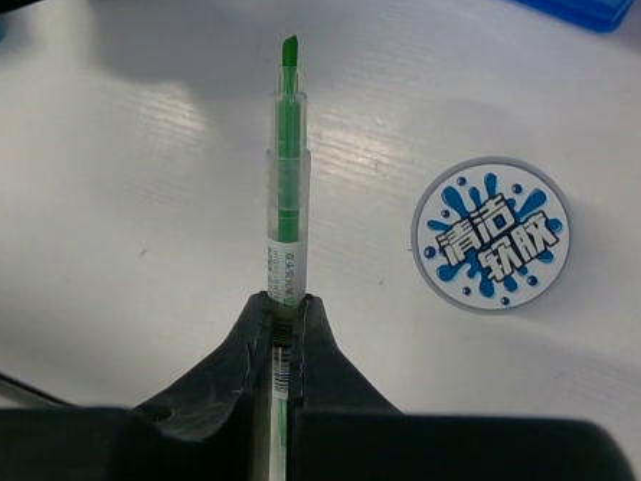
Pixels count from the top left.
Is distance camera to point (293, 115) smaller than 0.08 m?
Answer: No
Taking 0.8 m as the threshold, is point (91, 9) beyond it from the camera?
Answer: No
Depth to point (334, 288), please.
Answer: Approx. 0.313 m
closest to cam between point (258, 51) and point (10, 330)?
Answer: Point (258, 51)
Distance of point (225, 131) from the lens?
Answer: Approx. 0.326 m
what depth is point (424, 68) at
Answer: Approx. 0.297 m
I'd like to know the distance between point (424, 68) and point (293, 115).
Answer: Approx. 0.195 m
